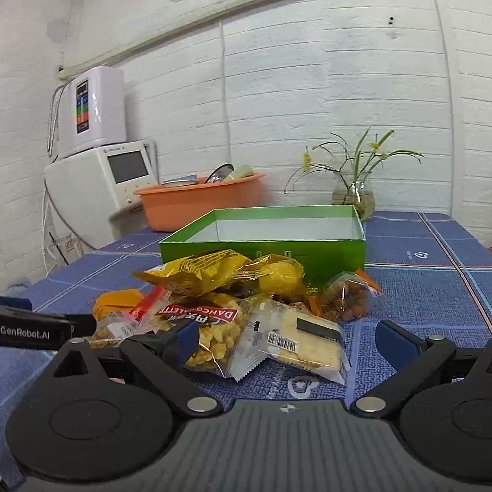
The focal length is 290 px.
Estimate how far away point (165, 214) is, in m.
0.680
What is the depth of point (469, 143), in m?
0.655
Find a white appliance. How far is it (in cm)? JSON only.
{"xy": [95, 204], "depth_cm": 76.5}
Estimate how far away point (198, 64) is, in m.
0.771
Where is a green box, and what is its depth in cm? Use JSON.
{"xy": [252, 228], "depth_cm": 57.1}
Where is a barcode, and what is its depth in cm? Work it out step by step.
Location: (275, 340)
Edge pixels: (268, 336), (297, 348)
Apparent size = √((297 - 268)² + (348 - 336)²) = 31 px
True size ≈ 2.5 cm
Distance = focal length × true size / apparent size = 290 × 2.5 / 31 = 23.4 cm
